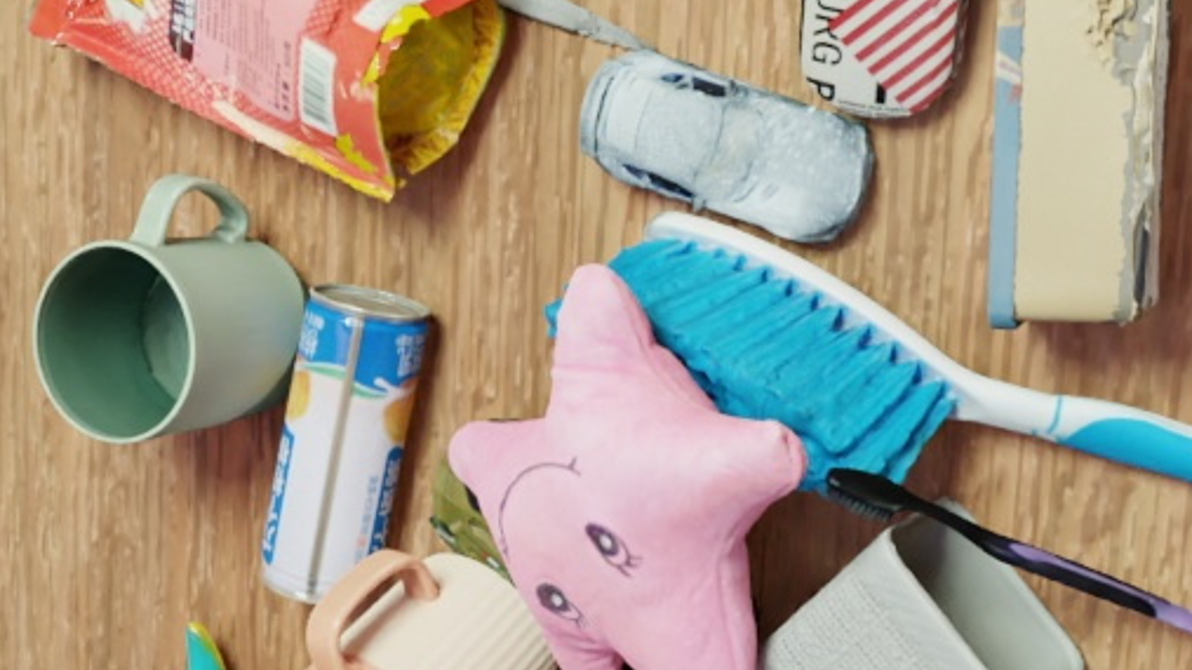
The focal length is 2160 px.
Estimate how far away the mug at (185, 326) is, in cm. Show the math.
Endpoints: (33, 310), (304, 308)
Physical size: about 11.7 cm
Apparent size = sqrt((304 - 33)^2 + (310 - 308)^2) = 271 px
Distance from the camera = focal length * physical size / apparent size = 2160 * 11.7 / 271 = 93.3 cm
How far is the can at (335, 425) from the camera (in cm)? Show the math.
Endpoints: (370, 287), (309, 605)
Physical size: about 14.2 cm
Apparent size = sqrt((370 - 309)^2 + (605 - 287)^2) = 324 px
Distance from the camera = focal length * physical size / apparent size = 2160 * 14.2 / 324 = 94.7 cm
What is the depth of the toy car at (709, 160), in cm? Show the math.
Endpoints: (583, 97), (868, 193)
Physical size: about 12.0 cm
Apparent size = sqrt((868 - 583)^2 + (193 - 97)^2) = 301 px
Distance from the camera = focal length * physical size / apparent size = 2160 * 12.0 / 301 = 86.1 cm
